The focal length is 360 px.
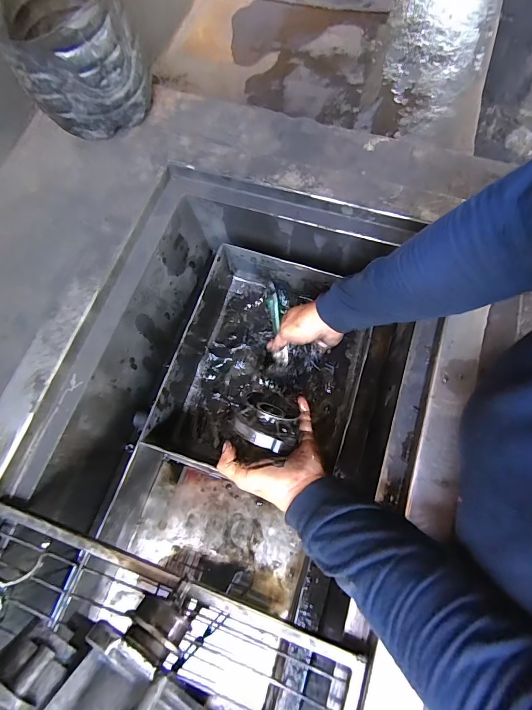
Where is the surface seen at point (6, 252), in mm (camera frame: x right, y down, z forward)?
(-359, -145, 519)

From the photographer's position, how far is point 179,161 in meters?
0.535

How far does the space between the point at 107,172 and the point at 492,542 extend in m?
0.634

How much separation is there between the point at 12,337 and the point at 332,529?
451mm

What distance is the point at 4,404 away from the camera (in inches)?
18.14

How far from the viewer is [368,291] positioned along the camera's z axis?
0.426 meters

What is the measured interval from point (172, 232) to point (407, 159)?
362mm

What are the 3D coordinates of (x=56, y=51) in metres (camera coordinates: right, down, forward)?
(-0.247, -0.361, 0.426)

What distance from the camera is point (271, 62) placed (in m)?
0.749

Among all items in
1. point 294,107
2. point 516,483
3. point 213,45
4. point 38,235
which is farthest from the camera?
point 213,45

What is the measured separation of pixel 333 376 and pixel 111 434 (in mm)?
370

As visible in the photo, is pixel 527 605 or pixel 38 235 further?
pixel 38 235

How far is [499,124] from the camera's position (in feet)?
4.242

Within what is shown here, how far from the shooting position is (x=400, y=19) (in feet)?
2.474

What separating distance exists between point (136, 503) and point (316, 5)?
1.092 metres

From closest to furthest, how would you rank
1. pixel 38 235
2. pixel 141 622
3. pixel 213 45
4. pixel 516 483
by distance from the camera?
pixel 516 483
pixel 141 622
pixel 38 235
pixel 213 45

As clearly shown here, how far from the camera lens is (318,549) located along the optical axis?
370mm

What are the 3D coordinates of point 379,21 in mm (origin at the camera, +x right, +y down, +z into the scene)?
(253, -739, 751)

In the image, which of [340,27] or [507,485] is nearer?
[507,485]

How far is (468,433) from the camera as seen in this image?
1.036ft

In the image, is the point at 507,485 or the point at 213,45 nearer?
the point at 507,485

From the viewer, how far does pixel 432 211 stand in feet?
1.549

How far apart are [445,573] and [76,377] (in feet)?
1.514
